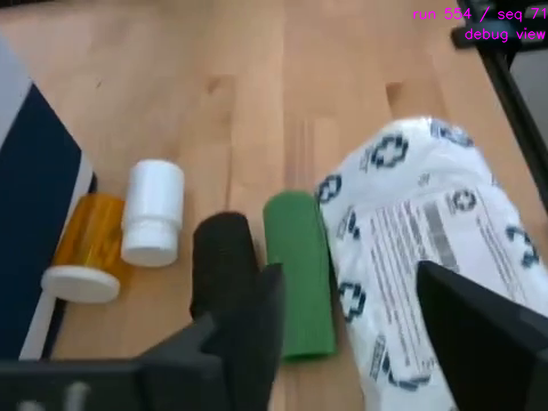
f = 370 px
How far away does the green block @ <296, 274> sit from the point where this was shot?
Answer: 22.1 cm
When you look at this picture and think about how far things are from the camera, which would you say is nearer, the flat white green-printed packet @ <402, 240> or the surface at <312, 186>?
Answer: The flat white green-printed packet @ <402, 240>
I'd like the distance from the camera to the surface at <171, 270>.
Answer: 28.0 cm
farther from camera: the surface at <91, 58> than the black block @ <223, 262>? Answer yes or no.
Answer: Yes
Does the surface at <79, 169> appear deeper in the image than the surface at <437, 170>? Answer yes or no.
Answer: Yes
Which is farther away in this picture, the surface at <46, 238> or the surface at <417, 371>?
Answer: The surface at <46, 238>
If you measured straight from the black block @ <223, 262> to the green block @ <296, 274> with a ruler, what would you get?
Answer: 4.8 cm
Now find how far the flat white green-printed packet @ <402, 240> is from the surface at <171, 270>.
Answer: 16.8 cm
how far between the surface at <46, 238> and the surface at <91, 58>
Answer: 27.4 cm
